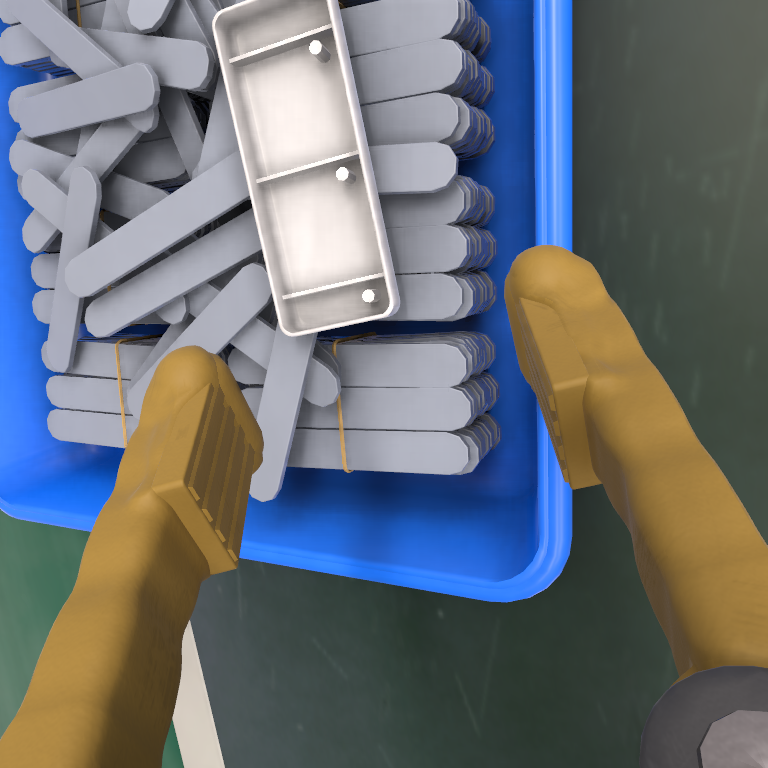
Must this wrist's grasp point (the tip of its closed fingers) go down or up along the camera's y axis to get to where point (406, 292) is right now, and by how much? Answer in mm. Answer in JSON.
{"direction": "up", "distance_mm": 28}

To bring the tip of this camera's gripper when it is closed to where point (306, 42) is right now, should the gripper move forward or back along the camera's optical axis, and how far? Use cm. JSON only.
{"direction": "forward", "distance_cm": 8.3}

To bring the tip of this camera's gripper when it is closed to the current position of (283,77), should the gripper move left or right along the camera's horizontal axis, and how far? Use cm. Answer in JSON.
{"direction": "left", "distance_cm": 3.2}

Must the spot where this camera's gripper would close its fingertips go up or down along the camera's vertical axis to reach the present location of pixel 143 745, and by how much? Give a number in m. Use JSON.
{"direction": "down", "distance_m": 0.049}

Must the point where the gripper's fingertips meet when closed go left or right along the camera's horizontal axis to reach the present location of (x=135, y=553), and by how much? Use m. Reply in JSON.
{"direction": "left", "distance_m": 0.034}

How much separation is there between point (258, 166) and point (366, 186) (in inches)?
1.70

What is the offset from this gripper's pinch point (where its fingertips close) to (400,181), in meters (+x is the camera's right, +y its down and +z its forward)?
(0.007, -0.063, 0.084)

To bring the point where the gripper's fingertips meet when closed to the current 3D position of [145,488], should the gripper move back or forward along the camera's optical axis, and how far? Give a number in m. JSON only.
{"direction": "back", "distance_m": 0.031}

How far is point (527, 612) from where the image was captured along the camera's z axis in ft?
0.918

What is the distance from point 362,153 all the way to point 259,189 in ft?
0.131

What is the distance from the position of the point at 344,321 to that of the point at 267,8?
4.14 inches

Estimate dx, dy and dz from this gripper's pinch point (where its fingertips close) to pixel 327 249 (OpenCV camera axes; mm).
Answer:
(-18, -42, 93)

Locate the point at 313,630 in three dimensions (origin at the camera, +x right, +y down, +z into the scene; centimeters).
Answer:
(-3.5, 12.3, 33.1)

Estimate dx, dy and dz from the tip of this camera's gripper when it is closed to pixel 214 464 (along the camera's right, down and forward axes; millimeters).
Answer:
(-28, 18, -19)

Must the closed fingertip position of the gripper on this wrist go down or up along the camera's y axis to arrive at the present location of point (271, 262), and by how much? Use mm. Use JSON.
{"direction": "up", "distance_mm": 37}

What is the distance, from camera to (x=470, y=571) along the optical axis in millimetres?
227

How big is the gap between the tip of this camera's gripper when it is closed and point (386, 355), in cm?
10.7

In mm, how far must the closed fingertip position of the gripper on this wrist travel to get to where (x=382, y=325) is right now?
148

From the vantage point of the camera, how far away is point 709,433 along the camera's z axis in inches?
9.37

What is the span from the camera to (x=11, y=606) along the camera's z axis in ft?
1.455
